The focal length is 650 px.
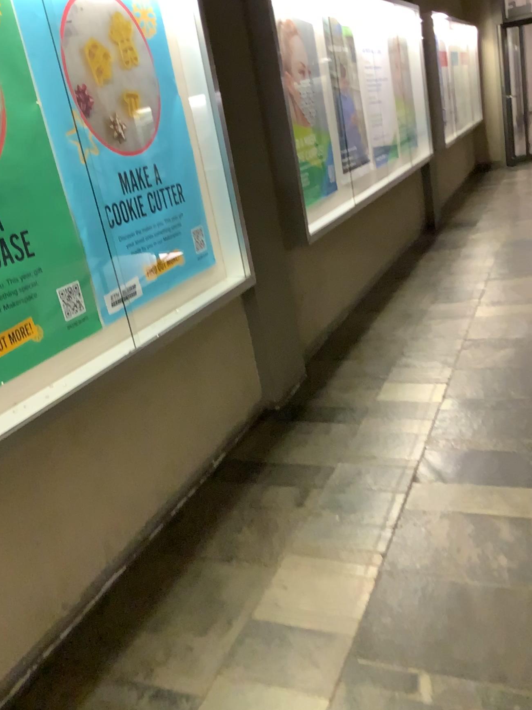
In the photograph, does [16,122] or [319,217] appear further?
[319,217]

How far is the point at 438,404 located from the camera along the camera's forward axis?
125 inches

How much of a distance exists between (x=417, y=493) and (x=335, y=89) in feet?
10.1

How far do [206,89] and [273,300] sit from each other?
3.56 feet

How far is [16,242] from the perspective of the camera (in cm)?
189

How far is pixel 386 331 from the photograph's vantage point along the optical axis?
4236mm

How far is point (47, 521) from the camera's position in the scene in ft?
6.70

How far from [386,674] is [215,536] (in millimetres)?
908

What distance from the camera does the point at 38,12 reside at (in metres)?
1.96

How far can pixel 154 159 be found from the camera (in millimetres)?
2561

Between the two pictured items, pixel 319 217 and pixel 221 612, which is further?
pixel 319 217

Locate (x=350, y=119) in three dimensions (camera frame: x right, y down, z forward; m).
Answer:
(0.62, -1.71, 4.70)

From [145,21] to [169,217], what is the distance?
2.45ft

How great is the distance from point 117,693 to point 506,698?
1.04m

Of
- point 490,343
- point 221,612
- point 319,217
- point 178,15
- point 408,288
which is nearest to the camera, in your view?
point 221,612

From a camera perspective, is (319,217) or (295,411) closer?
(295,411)

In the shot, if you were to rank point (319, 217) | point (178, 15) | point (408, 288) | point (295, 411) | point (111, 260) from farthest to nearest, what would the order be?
point (408, 288) > point (319, 217) > point (295, 411) > point (178, 15) > point (111, 260)

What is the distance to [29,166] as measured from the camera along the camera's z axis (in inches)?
76.3

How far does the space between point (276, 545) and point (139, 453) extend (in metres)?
0.62

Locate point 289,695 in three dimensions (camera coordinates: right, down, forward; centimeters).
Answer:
(6, 90, 175)

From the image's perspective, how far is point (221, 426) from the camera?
10.0 ft

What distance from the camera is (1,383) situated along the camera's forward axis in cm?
187

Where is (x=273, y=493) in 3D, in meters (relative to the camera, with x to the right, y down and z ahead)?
(0.03, 0.57, 2.68)
